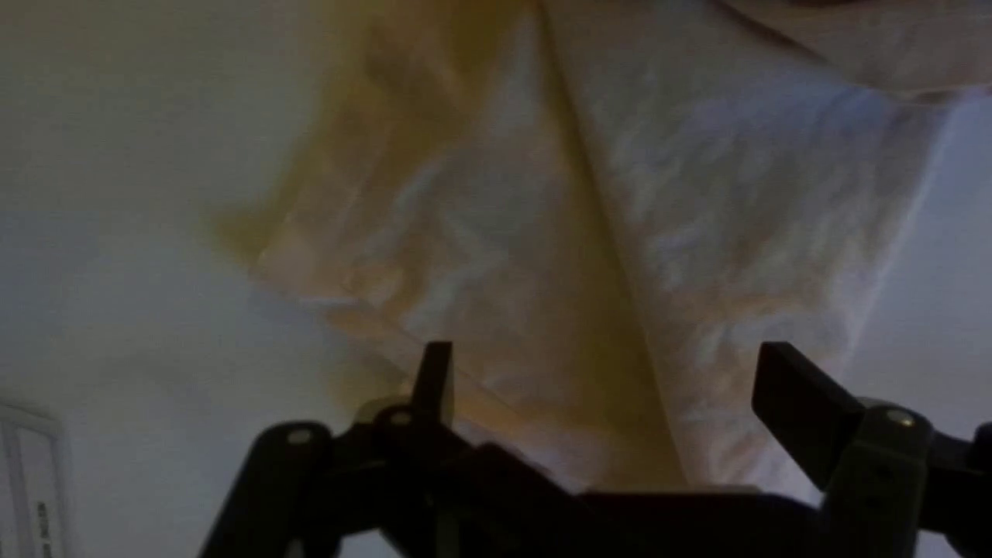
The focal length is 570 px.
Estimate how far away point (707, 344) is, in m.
0.199
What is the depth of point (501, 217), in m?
0.206
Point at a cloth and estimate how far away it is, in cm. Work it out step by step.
Position in the image: (504, 256)
Edge pixels: (233, 246), (893, 246)
Apparent size = 893 - 233 = 660 px
Actual size ≈ 24.1 cm
Distance from the camera = focal length * actual size / apparent size = 570 * 24.1 / 660 = 20.8 cm
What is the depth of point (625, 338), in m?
0.209
